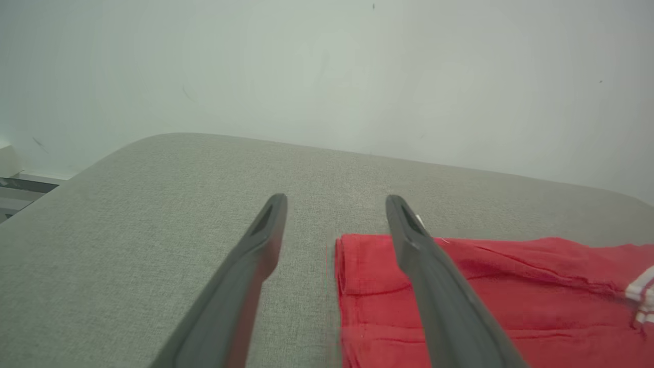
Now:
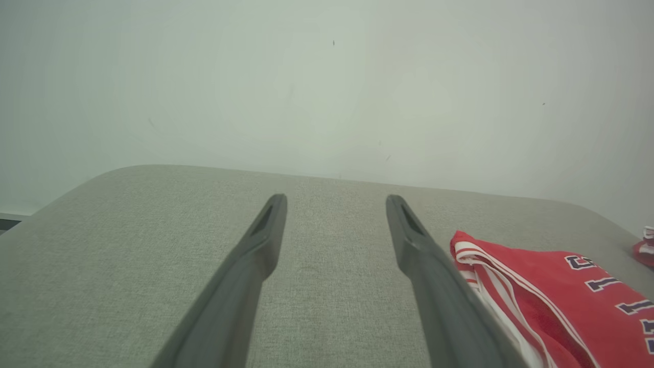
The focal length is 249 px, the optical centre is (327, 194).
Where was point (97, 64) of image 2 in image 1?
[131, 29]
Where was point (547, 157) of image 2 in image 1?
[597, 142]
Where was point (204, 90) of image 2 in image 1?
[236, 58]
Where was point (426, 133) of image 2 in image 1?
[466, 110]
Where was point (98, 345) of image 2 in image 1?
[143, 301]
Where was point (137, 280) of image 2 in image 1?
[179, 241]
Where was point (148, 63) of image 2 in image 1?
[181, 28]
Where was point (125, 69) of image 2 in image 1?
[158, 34]
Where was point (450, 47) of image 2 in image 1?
[503, 14]
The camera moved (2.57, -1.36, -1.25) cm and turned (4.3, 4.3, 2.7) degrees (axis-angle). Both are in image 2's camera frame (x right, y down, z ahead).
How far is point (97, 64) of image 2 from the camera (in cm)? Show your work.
In image 1: (131, 29)
Lens distortion: too large to triangulate
Depth by eye: about 50.2 cm
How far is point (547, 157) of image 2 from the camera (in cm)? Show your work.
In image 1: (597, 142)
Lens distortion: too large to triangulate
Depth by eye: about 70.7 cm
